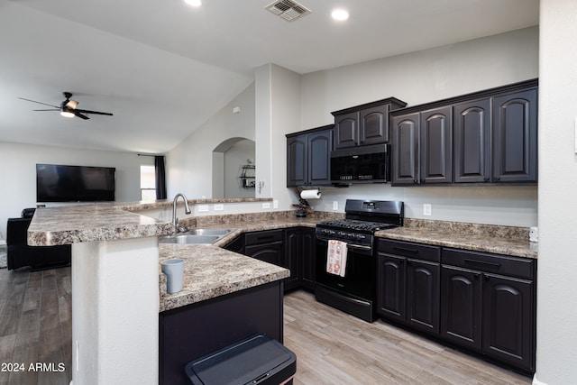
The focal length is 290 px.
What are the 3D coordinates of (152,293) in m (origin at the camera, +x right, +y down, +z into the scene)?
(-0.42, 0.32, 0.90)

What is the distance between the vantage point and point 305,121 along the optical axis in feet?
14.0

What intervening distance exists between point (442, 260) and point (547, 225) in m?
0.73

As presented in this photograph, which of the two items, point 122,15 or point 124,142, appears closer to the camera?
point 122,15

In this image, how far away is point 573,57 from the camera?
1680 millimetres

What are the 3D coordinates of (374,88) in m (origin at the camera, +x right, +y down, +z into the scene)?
(1.04, -1.25, 3.47)

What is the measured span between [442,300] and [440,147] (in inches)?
51.1

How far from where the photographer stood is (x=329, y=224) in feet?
10.4

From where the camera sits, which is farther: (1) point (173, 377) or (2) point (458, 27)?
(2) point (458, 27)

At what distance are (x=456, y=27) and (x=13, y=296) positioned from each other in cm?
558

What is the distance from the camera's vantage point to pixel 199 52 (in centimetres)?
372

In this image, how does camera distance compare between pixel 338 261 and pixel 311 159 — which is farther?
pixel 311 159

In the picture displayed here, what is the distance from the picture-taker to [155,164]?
29.9 ft

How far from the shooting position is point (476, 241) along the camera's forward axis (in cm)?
229

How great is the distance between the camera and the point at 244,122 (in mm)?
5336

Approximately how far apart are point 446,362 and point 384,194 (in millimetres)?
1752

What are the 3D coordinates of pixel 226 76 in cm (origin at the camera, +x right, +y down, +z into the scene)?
(-101, -191, 473)

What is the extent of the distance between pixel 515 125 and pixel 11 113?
7.68m

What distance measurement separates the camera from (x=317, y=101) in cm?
409

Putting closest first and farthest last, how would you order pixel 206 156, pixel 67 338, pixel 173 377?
pixel 173 377 < pixel 67 338 < pixel 206 156

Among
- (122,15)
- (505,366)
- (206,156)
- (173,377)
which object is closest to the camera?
(173,377)

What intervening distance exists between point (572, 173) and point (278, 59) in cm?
319

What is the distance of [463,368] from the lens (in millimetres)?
2084
